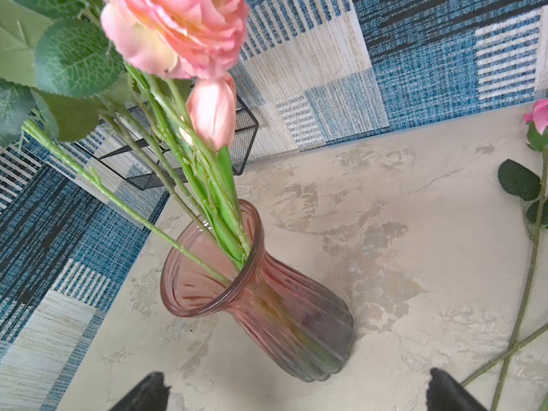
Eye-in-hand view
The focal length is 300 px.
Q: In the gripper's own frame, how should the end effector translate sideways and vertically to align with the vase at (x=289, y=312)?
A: The in-plane displacement from the gripper axis to the vase at (x=289, y=312) amounts to 0.5 cm left and 10.3 cm down.
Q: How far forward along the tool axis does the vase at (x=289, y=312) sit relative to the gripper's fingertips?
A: The vase at (x=289, y=312) is 14.8 cm ahead.
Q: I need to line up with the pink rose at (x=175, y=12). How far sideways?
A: 4.6 cm left to line up with the pink rose at (x=175, y=12).
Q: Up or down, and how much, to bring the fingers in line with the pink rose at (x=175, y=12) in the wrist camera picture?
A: Offset is 10.5 cm up.
